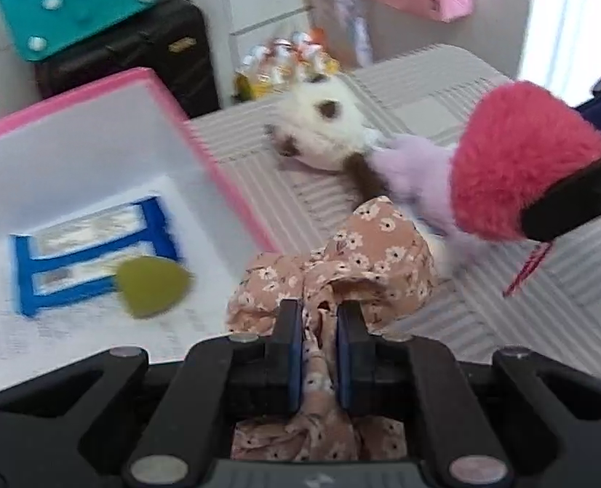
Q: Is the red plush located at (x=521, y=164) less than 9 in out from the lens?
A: yes
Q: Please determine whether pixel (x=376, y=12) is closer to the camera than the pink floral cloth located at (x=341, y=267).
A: no
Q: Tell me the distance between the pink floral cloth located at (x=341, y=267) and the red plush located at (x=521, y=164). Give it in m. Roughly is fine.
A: 0.07 m
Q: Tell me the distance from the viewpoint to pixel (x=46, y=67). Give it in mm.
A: 852 mm
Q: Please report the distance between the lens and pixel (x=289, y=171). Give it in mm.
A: 444 mm
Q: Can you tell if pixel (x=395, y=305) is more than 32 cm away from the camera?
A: no
